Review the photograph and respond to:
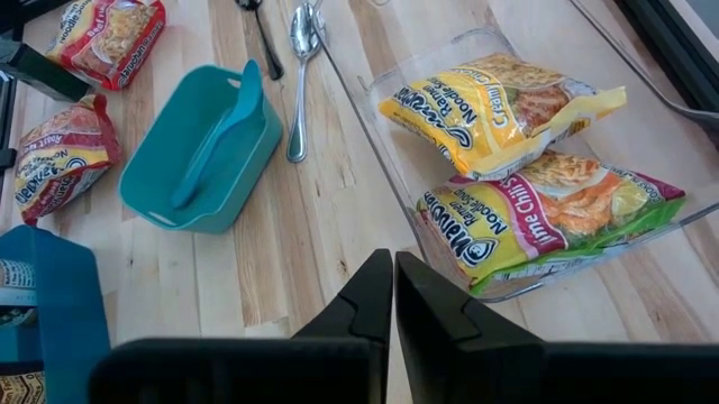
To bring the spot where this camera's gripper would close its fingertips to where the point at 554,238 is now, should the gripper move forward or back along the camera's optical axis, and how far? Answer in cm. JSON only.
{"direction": "forward", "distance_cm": 7.7}

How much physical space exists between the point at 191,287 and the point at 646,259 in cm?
38.3

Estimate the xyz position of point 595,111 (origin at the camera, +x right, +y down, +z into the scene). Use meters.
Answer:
(0.146, -0.056, 0.223)

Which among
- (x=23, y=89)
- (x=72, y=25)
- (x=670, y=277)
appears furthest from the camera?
(x=23, y=89)

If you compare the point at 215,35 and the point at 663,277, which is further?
the point at 215,35

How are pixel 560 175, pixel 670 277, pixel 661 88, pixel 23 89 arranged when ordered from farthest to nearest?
1. pixel 23 89
2. pixel 661 88
3. pixel 670 277
4. pixel 560 175

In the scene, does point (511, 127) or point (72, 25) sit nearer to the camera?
point (511, 127)

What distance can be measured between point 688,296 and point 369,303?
0.942 ft

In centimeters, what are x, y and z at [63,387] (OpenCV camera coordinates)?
(-23.6, 14.8, 28.8)

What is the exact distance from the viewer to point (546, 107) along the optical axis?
0.739 feet

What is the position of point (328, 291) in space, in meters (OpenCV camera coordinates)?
(-0.027, 0.076, 0.314)

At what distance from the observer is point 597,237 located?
0.18 m

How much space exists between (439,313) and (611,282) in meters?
0.26

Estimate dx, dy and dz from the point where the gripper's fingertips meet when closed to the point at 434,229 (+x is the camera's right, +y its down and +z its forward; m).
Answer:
(0.041, 0.000, 0.142)

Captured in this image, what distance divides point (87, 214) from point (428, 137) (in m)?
0.40

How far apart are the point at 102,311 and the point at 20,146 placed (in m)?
0.22

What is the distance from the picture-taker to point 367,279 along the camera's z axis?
0.08m

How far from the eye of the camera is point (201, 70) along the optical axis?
0.35 m

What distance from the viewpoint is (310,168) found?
0.36m

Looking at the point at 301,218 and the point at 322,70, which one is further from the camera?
the point at 322,70

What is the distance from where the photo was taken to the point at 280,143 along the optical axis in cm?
37.6

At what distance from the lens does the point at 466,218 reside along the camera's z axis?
230mm

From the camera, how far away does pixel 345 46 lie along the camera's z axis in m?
0.39

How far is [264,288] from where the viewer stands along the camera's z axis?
331 millimetres

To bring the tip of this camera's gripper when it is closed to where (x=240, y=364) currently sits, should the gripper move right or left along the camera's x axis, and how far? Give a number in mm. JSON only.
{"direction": "left", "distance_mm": 22}

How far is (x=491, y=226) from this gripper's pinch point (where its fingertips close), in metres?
0.12

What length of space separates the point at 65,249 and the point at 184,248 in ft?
0.39
